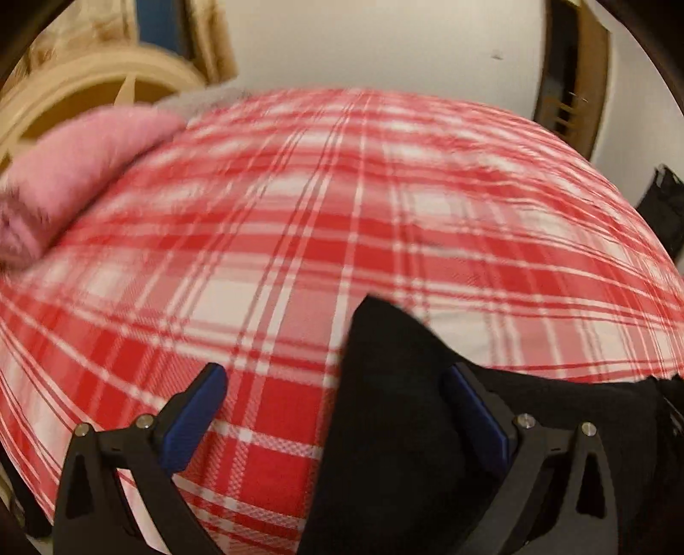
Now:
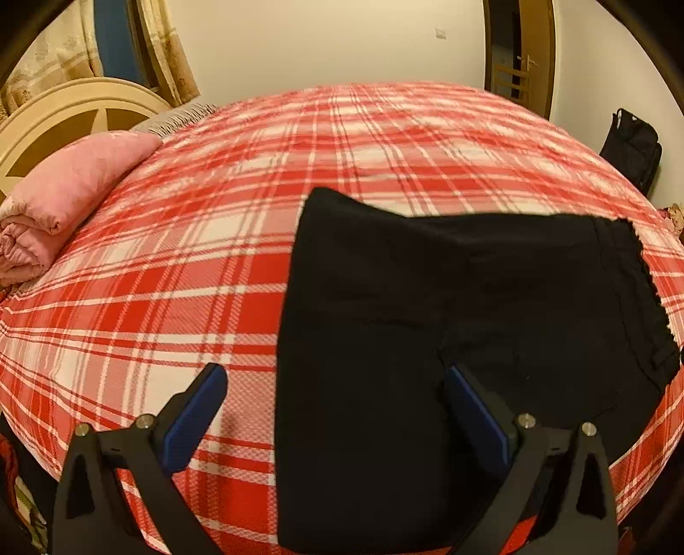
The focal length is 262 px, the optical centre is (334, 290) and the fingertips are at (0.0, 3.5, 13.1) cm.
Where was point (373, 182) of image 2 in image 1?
[438, 257]
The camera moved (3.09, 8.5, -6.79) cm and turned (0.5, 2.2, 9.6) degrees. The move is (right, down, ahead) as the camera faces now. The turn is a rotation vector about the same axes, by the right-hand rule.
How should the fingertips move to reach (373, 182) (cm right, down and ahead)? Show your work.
Match in image 1: (438, 257)
Lens distortion: too large to triangulate
Depth ≈ 27.7 cm
Right of the camera ≈ 4.5 cm
Down from the camera ≈ -12.4 cm
From the fingertips = (right, down, depth) - fingertips = (4.5, -12.4, 27.7) - (0.0, 3.5, 13.1) = (4.5, -15.9, 14.6) cm
Is that point where the fingertips would close? no
